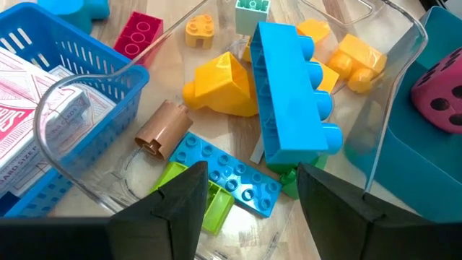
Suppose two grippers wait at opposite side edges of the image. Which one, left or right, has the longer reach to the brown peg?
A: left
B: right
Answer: B
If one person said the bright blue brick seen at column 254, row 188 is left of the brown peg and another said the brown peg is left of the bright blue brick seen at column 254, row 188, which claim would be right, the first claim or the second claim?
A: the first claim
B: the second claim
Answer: B
